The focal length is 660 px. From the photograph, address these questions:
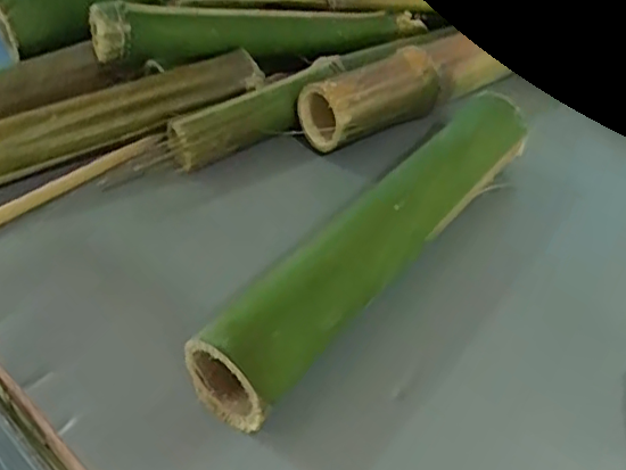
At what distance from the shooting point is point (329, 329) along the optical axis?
203mm

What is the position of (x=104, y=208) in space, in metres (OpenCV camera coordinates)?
(-0.089, -0.011, 0.283)

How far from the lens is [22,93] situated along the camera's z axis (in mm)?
332

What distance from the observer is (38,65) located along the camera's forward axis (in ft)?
1.106

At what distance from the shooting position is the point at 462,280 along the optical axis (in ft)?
0.766

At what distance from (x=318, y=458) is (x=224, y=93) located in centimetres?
19.2

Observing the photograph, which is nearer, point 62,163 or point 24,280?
point 24,280

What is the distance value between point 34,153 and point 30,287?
80mm

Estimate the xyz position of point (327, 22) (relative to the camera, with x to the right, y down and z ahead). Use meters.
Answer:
(0.008, -0.118, 0.367)

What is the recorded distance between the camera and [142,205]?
0.944 feet

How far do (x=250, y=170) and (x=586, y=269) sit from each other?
155mm

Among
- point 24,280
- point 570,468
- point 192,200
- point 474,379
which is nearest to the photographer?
point 570,468

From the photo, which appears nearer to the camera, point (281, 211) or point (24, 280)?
point (24, 280)

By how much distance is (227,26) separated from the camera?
336 mm

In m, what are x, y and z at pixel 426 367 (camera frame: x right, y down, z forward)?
(0.036, 0.042, 0.209)

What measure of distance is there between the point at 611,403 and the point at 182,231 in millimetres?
175

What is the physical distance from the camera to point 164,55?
0.329 m

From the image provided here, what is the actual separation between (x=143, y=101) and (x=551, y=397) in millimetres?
217

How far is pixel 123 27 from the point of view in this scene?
0.309m

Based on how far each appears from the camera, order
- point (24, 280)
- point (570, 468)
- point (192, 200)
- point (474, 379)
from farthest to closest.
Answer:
point (192, 200) → point (24, 280) → point (474, 379) → point (570, 468)

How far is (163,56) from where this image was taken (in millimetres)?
331

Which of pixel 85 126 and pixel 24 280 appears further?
pixel 85 126

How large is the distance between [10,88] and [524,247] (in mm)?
251
